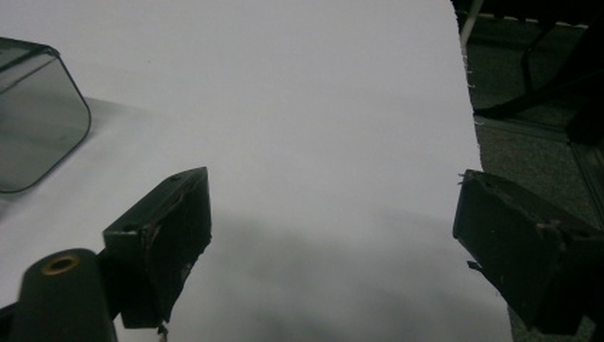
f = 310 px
Give me the depth of the surface at (100, 121). Answer in centimetres.
Approx. 18.7 cm.
In this image, is the surface at (393, 291) over 7.7 cm away from the camera?
Yep.
Tell me the distance from the viewpoint to the surface at (550, 52). Answer in centimetres.
Approx. 160.6 cm.
How far is the box seen at (34, 113) from where the picture was taken in centimetres?
Approx. 14.3 cm.
From the camera, how far is the surface at (90, 114) in centimetres?
Approx. 17.4 cm.
Which lies at the greater depth: the surface at (533, 87) or the surface at (190, 99)?
The surface at (533, 87).
